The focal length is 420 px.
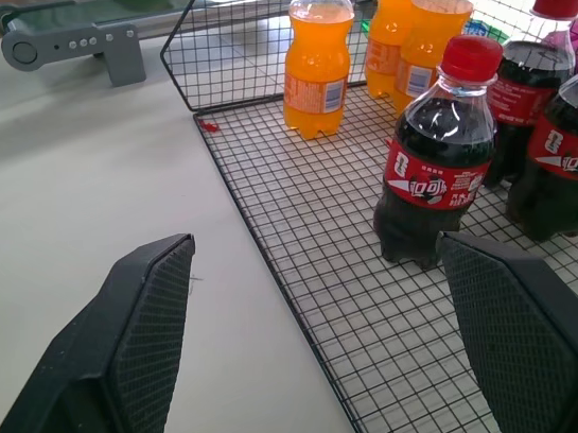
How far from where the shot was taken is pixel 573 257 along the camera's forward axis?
0.328 metres

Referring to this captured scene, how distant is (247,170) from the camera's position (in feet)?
1.296

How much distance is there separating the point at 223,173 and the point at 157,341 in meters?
0.319

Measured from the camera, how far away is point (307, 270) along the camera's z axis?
31.0 centimetres

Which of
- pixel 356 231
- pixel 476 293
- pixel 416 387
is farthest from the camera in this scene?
pixel 356 231

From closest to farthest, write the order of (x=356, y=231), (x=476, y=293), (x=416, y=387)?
(x=476, y=293) → (x=416, y=387) → (x=356, y=231)

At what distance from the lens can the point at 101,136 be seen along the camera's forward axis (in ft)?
1.399

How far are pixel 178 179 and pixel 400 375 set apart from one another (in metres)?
0.248

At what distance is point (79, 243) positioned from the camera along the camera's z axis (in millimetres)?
320

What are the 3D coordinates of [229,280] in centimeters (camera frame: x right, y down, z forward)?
(-4.3, 4.6, 29.9)

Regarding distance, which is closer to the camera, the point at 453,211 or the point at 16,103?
the point at 453,211

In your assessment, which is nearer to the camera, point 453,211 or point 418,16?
point 453,211

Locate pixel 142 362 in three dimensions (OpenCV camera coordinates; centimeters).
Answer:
(-2.4, 2.4, 6.6)

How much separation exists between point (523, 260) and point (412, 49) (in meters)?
0.381

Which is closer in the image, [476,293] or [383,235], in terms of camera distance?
[476,293]

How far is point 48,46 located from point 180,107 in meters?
0.149

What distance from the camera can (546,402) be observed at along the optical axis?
0.064 meters

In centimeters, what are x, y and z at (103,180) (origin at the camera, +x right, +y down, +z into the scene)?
(-16.9, -3.3, 37.6)

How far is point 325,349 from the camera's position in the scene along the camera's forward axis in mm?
264

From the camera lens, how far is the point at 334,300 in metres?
0.290

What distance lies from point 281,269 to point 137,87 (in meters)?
0.329

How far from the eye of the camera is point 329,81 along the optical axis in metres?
0.390

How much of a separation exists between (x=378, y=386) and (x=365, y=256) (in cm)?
10.4
